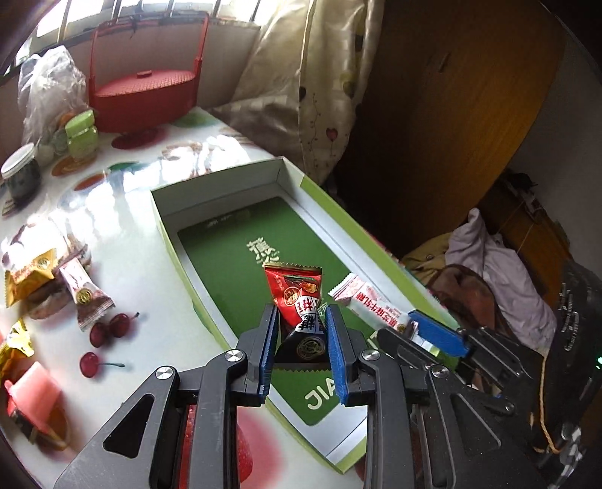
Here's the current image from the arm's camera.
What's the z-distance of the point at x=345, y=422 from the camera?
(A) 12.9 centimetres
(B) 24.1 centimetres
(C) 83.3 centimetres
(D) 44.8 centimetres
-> A
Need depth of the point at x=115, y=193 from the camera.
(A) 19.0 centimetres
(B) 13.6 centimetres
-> A
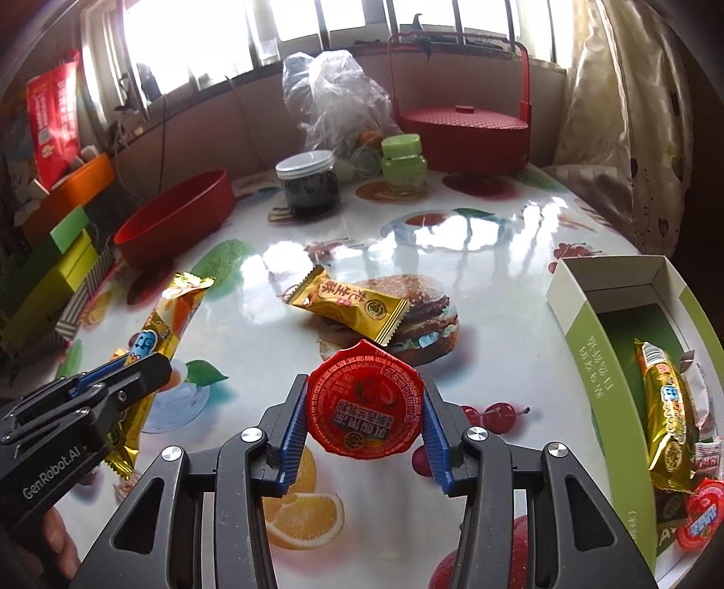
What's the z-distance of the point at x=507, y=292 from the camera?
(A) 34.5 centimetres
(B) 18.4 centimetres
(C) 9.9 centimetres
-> B
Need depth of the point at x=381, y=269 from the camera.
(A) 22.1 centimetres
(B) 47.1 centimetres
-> A
